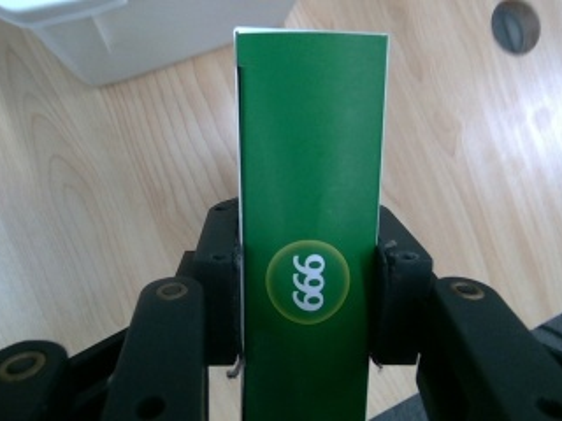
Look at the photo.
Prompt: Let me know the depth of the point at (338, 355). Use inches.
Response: roughly 3.3 inches

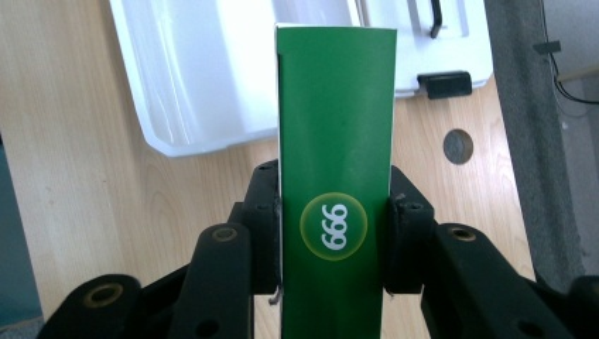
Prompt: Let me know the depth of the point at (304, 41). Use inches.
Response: roughly 2.9 inches

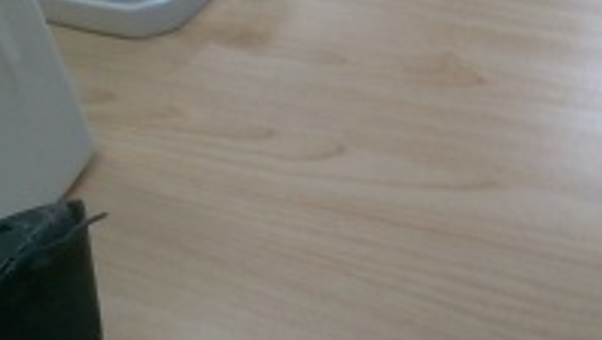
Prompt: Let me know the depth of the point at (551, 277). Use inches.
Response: roughly 8.8 inches

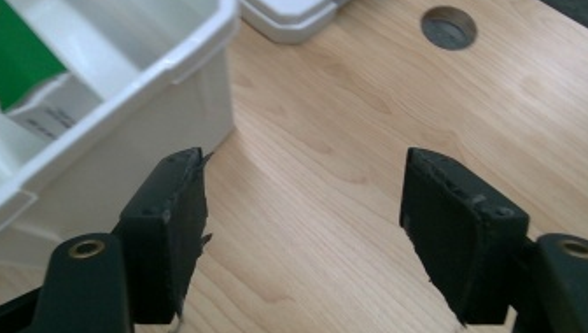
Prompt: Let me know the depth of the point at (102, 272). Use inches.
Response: roughly 2.3 inches

